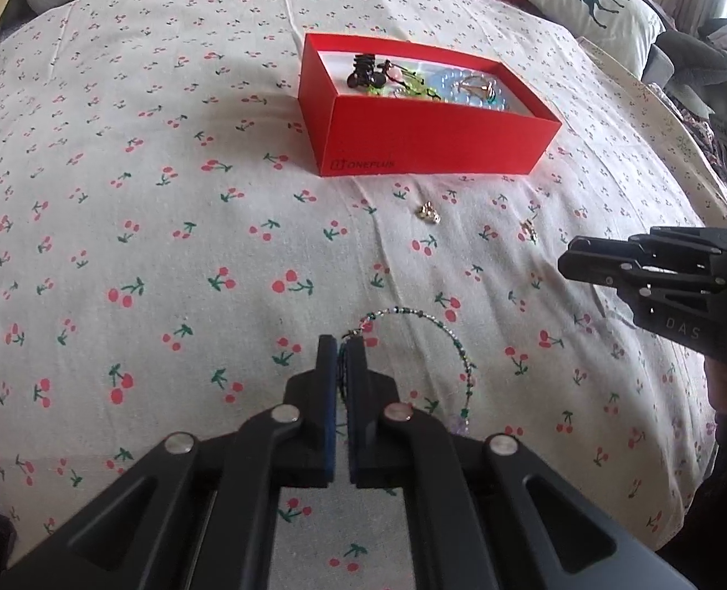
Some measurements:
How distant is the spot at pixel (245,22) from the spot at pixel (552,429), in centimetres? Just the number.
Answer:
44.4
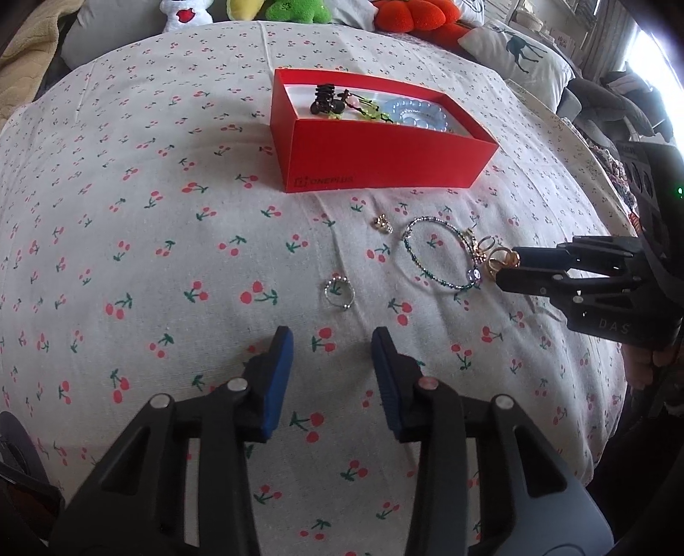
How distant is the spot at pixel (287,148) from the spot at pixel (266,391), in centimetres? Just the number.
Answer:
13.6
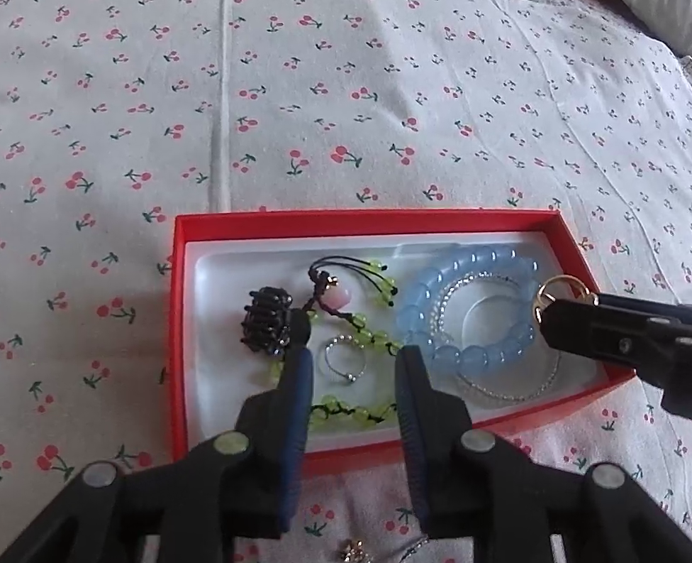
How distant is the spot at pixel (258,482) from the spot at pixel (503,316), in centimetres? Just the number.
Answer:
14.4
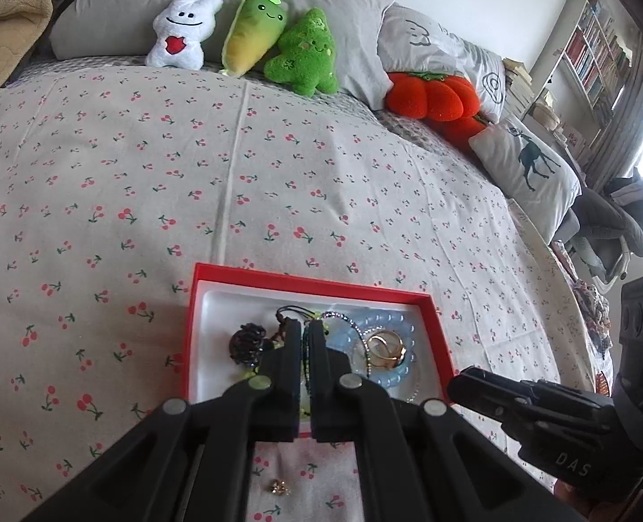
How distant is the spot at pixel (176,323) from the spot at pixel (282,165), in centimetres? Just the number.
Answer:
21.4
